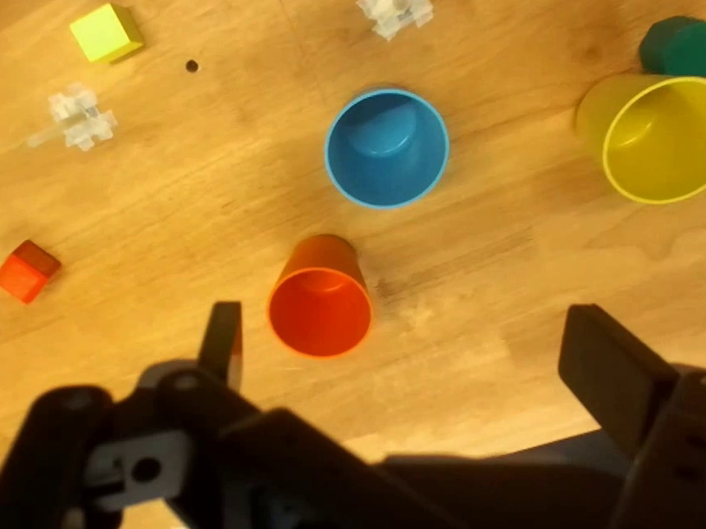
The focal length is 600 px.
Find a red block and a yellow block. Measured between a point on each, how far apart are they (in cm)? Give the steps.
Red block: pixel (31, 265), depth ≈ 50.8 cm
Yellow block: pixel (104, 30), depth ≈ 41.7 cm
Gap in the image plane ≈ 18.8 cm
Depth gap = 50.8 − 41.7 = 9.1 cm
Distance = √(gap in the image plane² + depth gap²) = √(18.8² + 9.1²) = 20.9 cm
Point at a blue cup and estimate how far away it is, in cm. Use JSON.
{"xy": [388, 134], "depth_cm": 45.5}
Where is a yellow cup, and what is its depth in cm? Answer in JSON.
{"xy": [658, 122], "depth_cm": 42.8}
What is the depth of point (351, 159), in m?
0.444
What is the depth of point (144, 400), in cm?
11.6
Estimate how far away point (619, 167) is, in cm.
41.6
